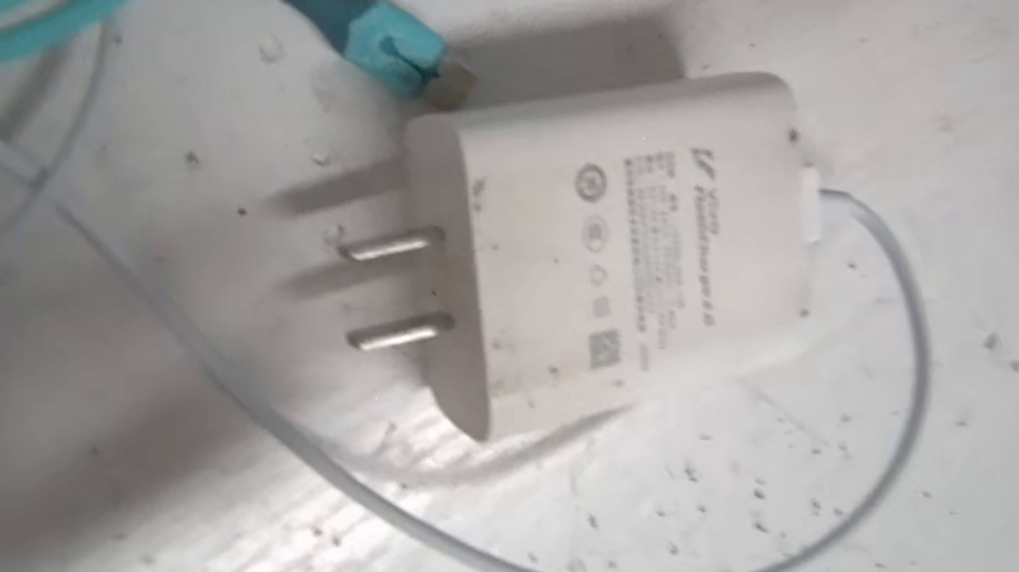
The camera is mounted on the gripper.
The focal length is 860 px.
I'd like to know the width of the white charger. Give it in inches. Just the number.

1.7

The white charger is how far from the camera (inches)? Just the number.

5.0

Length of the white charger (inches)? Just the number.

2.5

